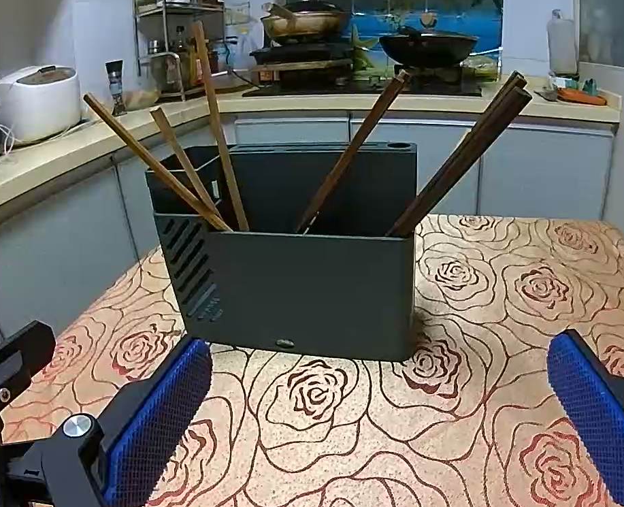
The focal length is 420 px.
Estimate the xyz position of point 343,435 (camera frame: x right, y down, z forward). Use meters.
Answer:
(0.019, 0.126, 0.272)

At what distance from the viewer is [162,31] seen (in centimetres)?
133.8

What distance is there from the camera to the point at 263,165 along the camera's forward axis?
0.328m

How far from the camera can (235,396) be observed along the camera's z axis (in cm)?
31.4

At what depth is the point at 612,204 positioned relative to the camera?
2.991 ft

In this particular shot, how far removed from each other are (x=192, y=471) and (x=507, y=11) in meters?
1.652

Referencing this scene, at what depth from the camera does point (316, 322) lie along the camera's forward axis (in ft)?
1.087

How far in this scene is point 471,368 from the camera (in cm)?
31.2

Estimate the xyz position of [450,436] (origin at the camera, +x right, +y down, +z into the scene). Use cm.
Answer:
(8.9, 12.7, 25.6)

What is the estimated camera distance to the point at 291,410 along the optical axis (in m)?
0.298

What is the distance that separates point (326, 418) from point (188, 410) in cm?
20.2

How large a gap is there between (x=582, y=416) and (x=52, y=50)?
147.6 cm

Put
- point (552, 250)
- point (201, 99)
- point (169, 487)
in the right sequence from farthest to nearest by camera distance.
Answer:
point (201, 99)
point (552, 250)
point (169, 487)

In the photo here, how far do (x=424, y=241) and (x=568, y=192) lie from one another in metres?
0.747

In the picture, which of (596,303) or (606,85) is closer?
(596,303)

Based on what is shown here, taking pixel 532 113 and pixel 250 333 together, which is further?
pixel 532 113

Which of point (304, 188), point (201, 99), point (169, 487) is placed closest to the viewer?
point (169, 487)

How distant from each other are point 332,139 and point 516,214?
0.565m

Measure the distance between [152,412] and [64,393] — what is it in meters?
0.313

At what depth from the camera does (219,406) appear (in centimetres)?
30.6

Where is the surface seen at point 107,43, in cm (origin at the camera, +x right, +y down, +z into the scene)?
(-73.1, -68.4, 118.2)

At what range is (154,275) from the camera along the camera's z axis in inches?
19.67
